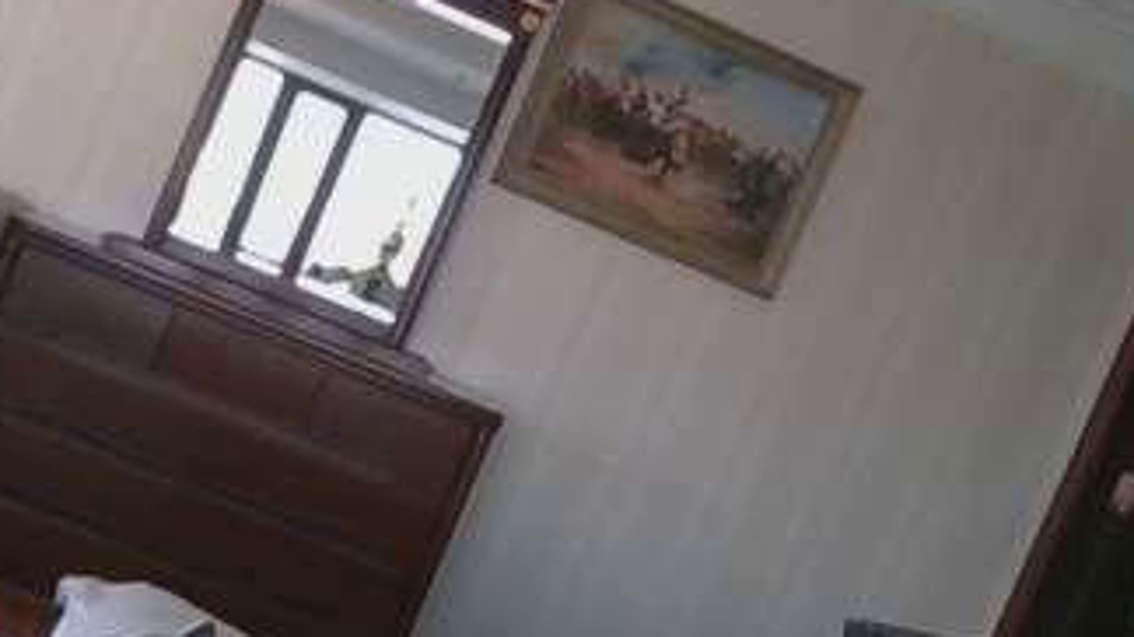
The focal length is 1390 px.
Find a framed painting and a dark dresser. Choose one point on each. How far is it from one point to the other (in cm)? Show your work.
Framed painting: at (673, 131), depth ≈ 352.8 cm
Dark dresser: at (208, 474), depth ≈ 301.7 cm
Gap across the image ≈ 137.0 cm
Depth gap = 352.8 - 301.7 = 51.1 cm
Straight-line distance = √(gap across the image² + depth gap²) = √(137.0² + 51.1²) = 146.2 cm
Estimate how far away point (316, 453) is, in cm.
303.8
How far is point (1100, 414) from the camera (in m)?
3.595
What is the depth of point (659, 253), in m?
3.552
